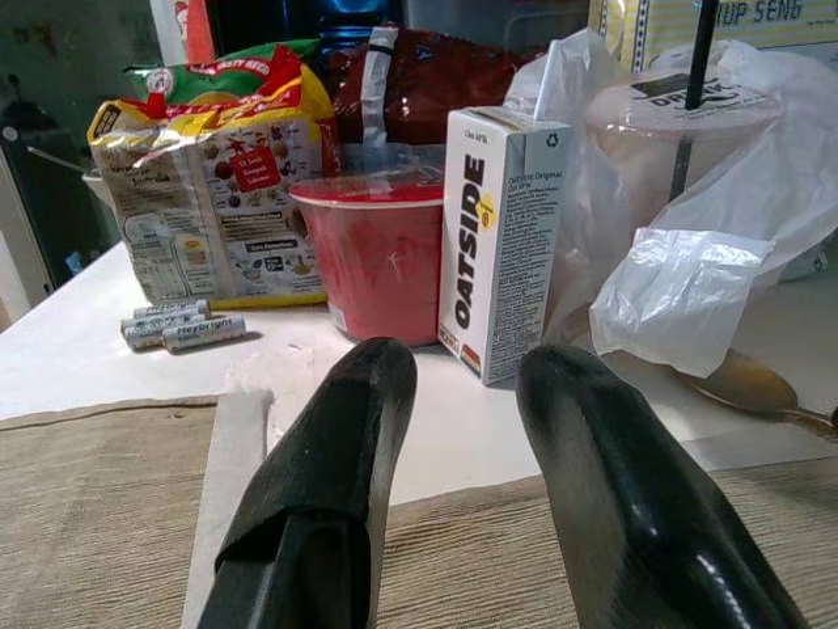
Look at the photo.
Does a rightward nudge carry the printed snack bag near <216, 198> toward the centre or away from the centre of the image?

toward the centre

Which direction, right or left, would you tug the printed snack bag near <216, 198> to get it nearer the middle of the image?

right

